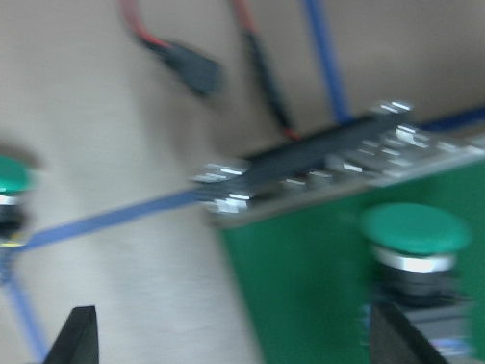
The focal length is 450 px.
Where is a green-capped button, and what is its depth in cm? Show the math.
Position in the image: (407, 228)
Opposite edges: (363, 220), (470, 238)
Size in pixels = √((470 − 363)² + (238 − 220)²) = 109 px
Physical size ≈ 5.4 cm
Depth = focal length × physical size ÷ size in pixels = 450 × 5.4 ÷ 109 = 22.3 cm
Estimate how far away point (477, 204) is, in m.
0.22
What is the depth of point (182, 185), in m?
0.28
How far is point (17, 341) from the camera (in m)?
0.31
